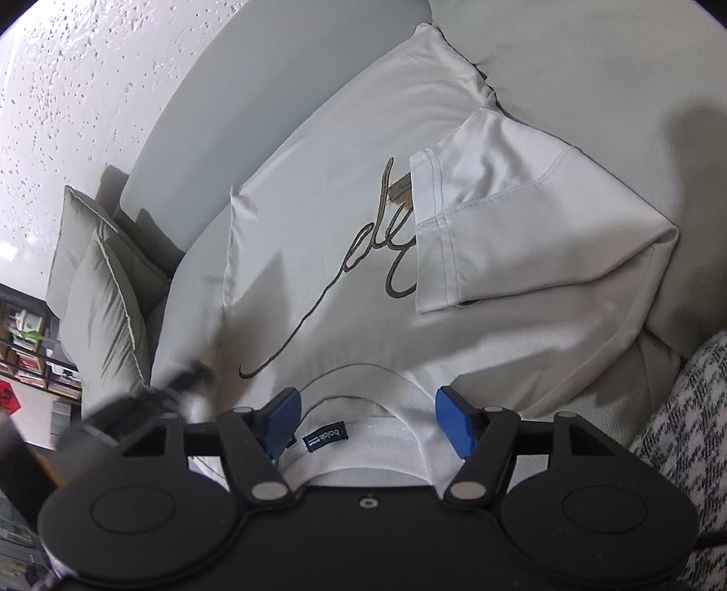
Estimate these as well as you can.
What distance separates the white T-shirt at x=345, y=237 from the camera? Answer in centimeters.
~28.6 centimeters.
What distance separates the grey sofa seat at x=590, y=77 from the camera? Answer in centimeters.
~13.3 centimeters.
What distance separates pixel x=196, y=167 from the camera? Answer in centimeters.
~59.3 centimeters.
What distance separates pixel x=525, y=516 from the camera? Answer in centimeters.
~4.8 centimeters.
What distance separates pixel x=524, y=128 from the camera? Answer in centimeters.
~19.0 centimeters.
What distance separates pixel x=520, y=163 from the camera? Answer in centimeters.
~18.8 centimeters.
